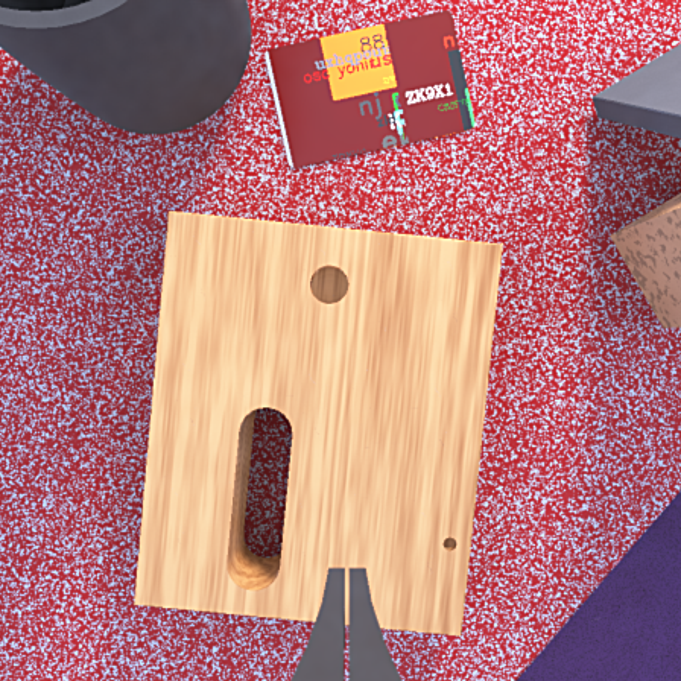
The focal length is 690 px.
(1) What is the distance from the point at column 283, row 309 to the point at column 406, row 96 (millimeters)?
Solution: 117
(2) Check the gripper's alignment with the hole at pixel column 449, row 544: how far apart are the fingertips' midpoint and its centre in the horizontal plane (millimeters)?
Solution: 52
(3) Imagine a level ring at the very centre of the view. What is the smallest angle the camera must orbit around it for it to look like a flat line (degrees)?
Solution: 89
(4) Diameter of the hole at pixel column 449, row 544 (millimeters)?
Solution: 5
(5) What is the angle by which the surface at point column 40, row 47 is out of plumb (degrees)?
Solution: 0
